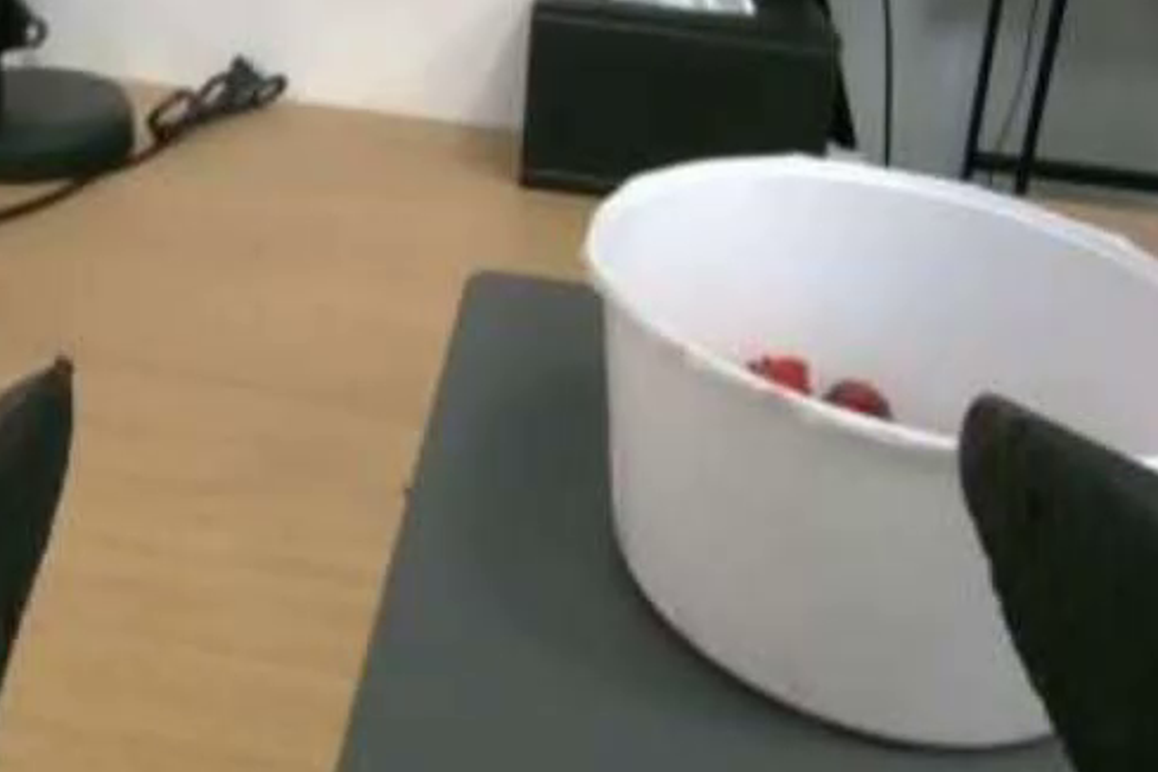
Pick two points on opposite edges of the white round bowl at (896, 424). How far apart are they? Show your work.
Physical span: about 22.1 cm
Endpoints: (802, 708), (975, 189)
Apparent span = sqrt((975 - 802)^2 + (708 - 189)^2) = 547 px
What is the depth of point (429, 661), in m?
0.42
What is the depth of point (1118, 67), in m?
2.73
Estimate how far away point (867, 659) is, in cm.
37.0
